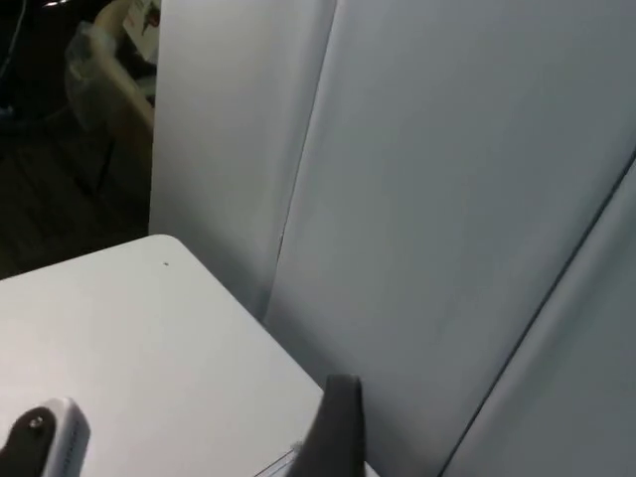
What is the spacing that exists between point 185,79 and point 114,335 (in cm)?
43.1

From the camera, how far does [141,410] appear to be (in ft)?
2.615

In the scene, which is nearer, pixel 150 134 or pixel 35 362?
pixel 35 362

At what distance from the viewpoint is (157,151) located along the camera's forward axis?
3.812 feet

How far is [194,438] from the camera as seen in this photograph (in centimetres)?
78.4

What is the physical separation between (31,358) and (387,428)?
0.502m

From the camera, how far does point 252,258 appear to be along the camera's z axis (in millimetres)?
1026

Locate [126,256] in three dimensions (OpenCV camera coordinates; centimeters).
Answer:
(-31.9, 0.2, 102.0)

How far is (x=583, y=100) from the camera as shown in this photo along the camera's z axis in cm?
52.7

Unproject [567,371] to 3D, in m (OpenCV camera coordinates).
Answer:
(0.255, 0.118, 0.622)

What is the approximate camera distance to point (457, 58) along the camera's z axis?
608 mm

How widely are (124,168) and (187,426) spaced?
6.436 feet

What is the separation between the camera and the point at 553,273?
0.600m

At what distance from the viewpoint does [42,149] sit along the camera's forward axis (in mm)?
2547

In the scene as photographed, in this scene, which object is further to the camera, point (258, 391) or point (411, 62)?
point (258, 391)

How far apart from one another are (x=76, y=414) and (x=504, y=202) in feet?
1.488

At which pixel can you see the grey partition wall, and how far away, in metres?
(447, 199), 0.670 metres

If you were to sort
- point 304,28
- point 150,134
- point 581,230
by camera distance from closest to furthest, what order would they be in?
point 581,230 → point 304,28 → point 150,134
